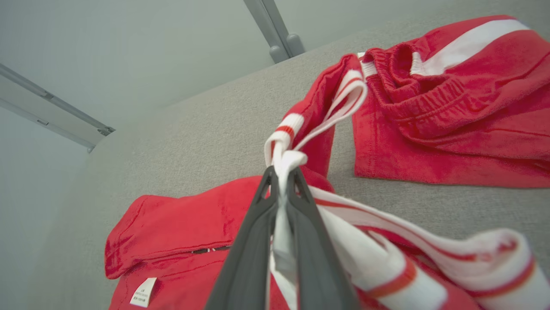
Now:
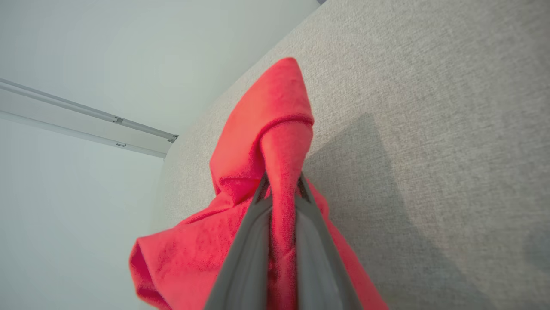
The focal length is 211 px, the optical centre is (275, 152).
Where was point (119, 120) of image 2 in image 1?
[48, 96]
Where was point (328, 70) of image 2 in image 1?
[251, 116]
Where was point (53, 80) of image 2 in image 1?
out of view
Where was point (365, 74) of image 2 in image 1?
[268, 126]
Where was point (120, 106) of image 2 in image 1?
[55, 82]
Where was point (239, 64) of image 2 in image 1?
[195, 80]
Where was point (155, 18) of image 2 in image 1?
[125, 18]
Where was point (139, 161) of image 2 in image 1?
[59, 144]
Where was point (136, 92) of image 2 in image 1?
[79, 74]
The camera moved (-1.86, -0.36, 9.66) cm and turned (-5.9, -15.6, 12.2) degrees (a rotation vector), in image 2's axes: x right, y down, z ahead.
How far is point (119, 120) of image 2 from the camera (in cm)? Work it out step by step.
Match in image 1: (48, 96)
Lens distortion: too large to triangulate
Depth ≈ 95.2 cm
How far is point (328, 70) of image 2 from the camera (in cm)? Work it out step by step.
Match in image 1: (251, 116)
Lens distortion: small
Without the rotation = (251, 116) rotated by (5.9, 15.6, -12.2) degrees = (299, 93)
Shift in x = 299 - 328 = -29 px
Pixels from centre = 299 - 275 = 24 px
Depth = (focal length * move right - pixels from centre * move ahead) / shift = (211 * (-1.86) - 24 * 9.66) / (-29) = (-392.46 - 231.84) / (-29) = -624.3 / (-29) = 21.5 cm
